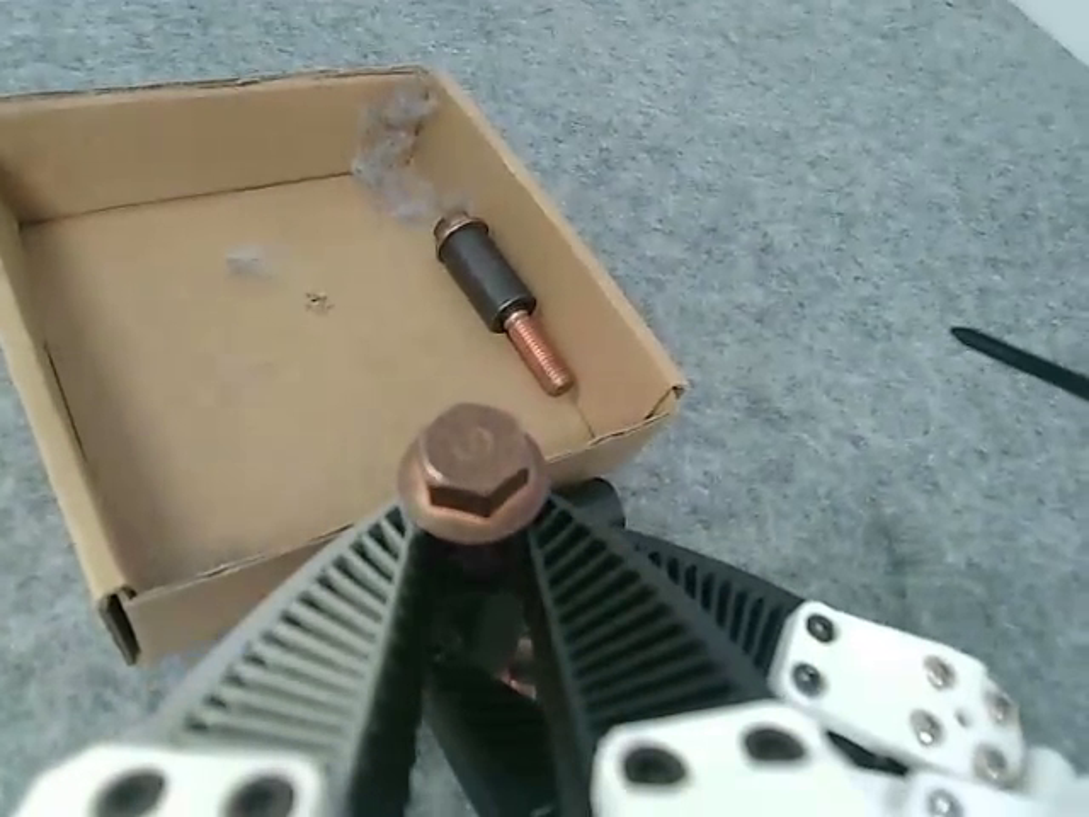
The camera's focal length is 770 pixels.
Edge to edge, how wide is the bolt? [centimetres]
2 cm
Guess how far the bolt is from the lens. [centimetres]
11 cm
